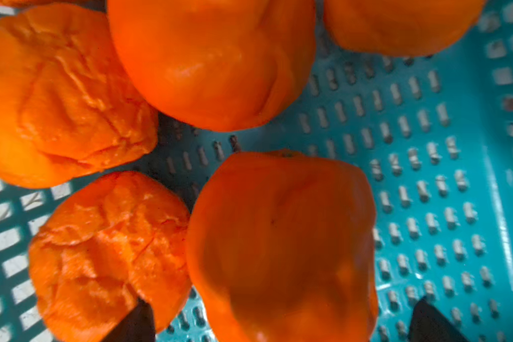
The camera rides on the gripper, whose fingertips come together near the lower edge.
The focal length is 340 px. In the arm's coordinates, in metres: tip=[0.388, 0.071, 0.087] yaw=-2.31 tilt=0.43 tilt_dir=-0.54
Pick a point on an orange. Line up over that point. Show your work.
Orange: pixel (279, 254)
Spot straight below the gripper: (289, 324)
Error right in the image ≈ -0.003 m
Error up in the image ≈ 0.021 m
Image right, in the arm's axes = (cos(yaw), sin(yaw)) = (cos(-2.31), sin(-2.31)) = (-0.674, -0.739)
Image up, in the arm's axes = (-sin(yaw), cos(yaw)) = (0.739, -0.674)
Move = error right × image right + error up × image up = -0.003 × (-0.674, -0.739) + 0.021 × (0.739, -0.674) = (0.018, -0.012) m
New position = tip + move = (0.388, 0.071) + (0.018, -0.012) = (0.406, 0.059) m
Length of the move = √(0.018² + (-0.012)²) = 0.022 m
Lined up before moving (within 0.02 m)? 0.022 ≥ 0.02, so no
